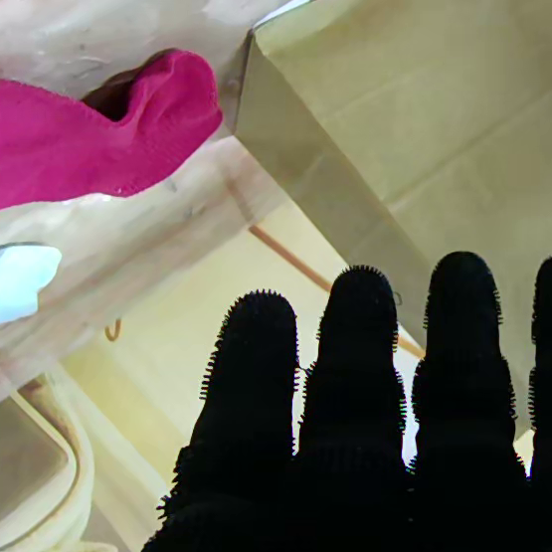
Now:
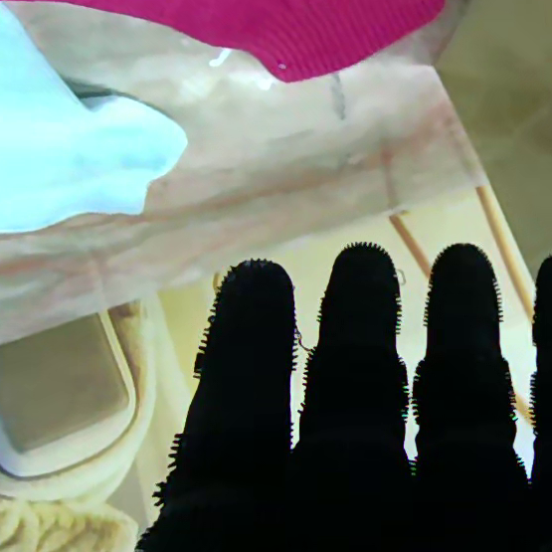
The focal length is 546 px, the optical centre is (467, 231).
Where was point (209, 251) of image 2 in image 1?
[95, 314]
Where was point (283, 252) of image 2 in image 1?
[162, 290]
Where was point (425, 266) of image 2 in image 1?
[296, 262]
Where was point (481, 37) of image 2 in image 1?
[259, 121]
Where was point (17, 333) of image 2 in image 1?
out of view
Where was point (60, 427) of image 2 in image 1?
[13, 498]
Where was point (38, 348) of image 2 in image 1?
out of view
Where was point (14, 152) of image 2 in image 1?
out of view
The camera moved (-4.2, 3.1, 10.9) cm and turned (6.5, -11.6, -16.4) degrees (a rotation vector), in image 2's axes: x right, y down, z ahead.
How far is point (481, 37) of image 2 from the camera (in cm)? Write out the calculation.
Same point in image 1: (259, 121)
Lens distortion: small
With the camera's turn undone = (259, 121) rotated by (-6.5, 11.6, 16.4) degrees = (407, 152)
Disparity in y = 152 − 37 = 115 px
Pixels from centre = 152 − 231 = -79 px
Depth = (focal length × move down − pixels from centre × move ahead) ÷ disparity = (546 × 3.1 − (-79) × 10.9) ÷ 115 = (1692.6 − (-861.1)) ÷ 115 = 2553.7 ÷ 115 = 22.2 cm
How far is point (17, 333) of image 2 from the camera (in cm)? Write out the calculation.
Same point in image 1: out of view, so can't triangulate
Depth ≈ 39.0 cm
